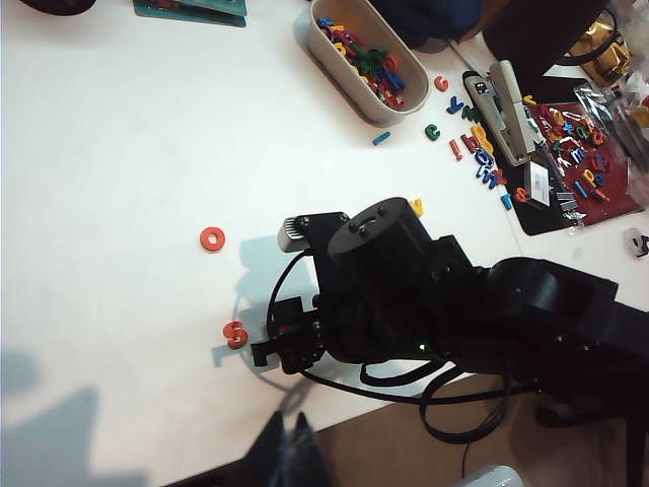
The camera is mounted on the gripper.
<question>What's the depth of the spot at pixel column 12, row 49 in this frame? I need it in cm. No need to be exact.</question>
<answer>44</answer>
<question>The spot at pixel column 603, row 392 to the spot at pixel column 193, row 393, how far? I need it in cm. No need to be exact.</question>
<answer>32</answer>
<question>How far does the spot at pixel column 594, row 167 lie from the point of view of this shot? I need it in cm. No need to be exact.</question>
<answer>81</answer>
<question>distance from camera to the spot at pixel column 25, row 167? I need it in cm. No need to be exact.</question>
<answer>41</answer>
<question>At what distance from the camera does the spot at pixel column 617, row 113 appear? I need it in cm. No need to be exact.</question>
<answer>92</answer>
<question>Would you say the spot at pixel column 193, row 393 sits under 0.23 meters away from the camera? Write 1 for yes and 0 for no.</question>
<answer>0</answer>
